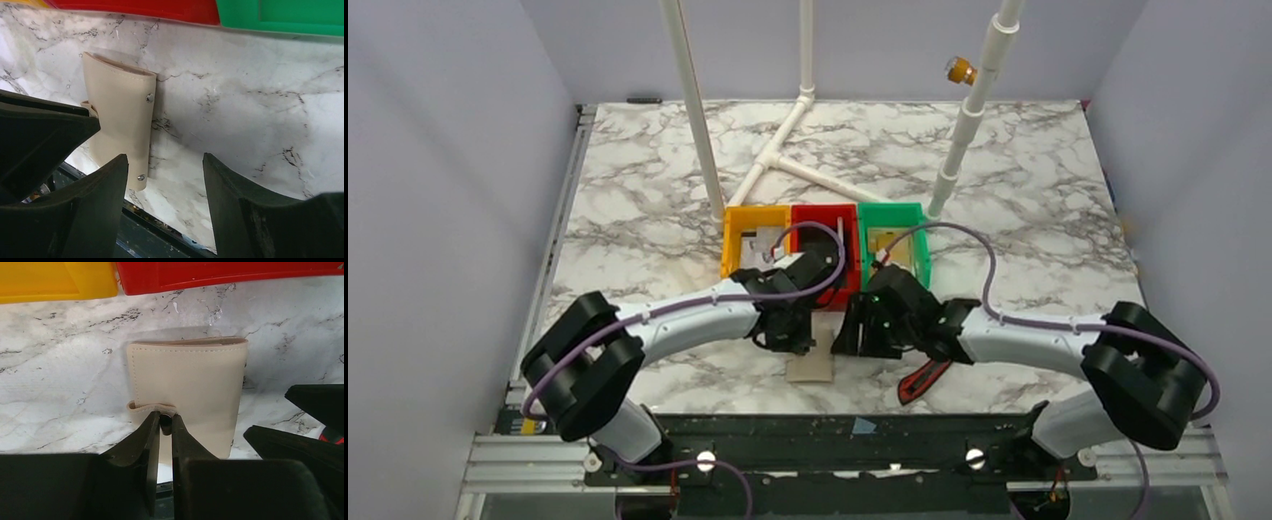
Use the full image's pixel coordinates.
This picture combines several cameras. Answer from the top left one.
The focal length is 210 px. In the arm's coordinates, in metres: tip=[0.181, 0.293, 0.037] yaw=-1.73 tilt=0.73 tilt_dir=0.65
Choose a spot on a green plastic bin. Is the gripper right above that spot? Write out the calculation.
Green plastic bin: pixel (279, 16)
Where the gripper would land: (182, 145)
Gap right in the image ≈ 0.062 m
Gap up in the image ≈ 0.084 m
Image right, in the arm's axes = (cos(yaw), sin(yaw)) = (cos(-1.73), sin(-1.73)) = (-0.159, -0.987)
Image up, in the arm's axes = (-sin(yaw), cos(yaw)) = (0.987, -0.159)
Move = gap right * image right + gap up * image up = 0.062 * (-0.159, -0.987) + 0.084 * (0.987, -0.159) = (0.073, -0.075) m
Goal = tip + move = (0.181, 0.293) + (0.073, -0.075) = (0.254, 0.218) m
Length of the move = sqrt(0.073^2 + (-0.075)^2) = 0.105 m
Lined up (within 0.02 m)? 0.105 >= 0.02, so no
